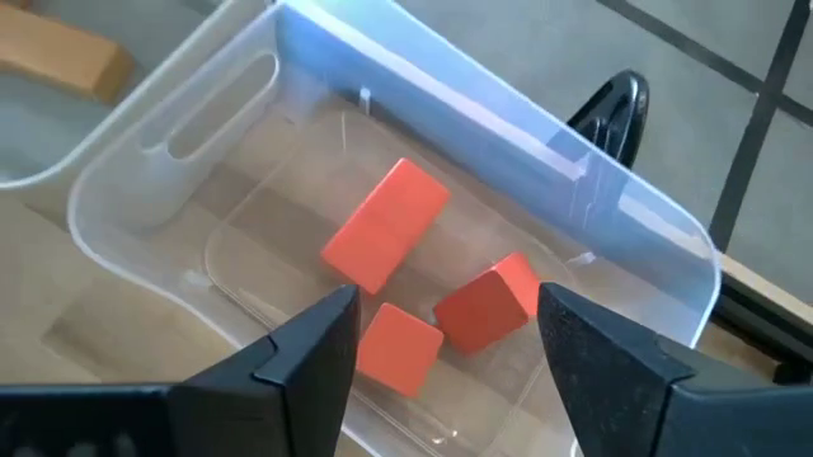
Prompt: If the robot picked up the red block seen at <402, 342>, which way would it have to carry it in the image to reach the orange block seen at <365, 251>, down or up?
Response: Up.

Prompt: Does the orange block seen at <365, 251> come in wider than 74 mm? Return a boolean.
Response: False

